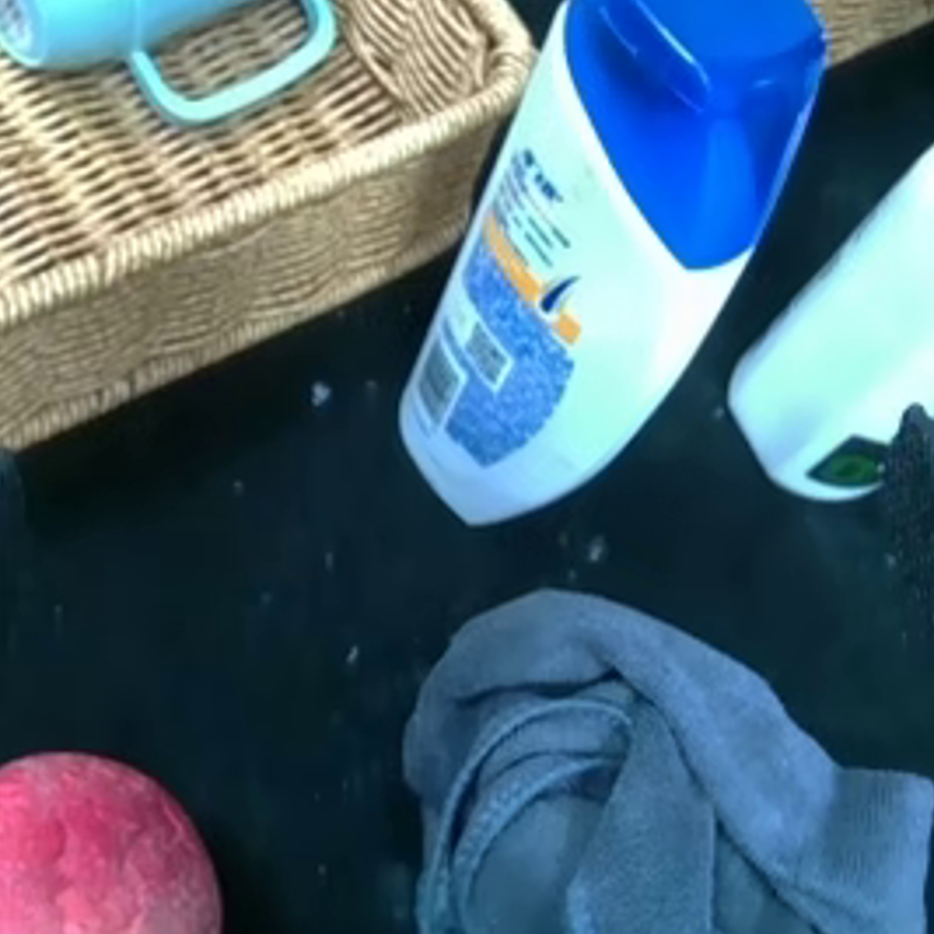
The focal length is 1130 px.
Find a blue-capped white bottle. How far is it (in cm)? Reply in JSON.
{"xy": [676, 78], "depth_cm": 18.2}
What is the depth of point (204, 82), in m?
0.355
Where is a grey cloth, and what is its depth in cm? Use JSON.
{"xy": [669, 890], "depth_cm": 22.1}
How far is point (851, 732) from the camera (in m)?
0.314
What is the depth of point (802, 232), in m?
0.387
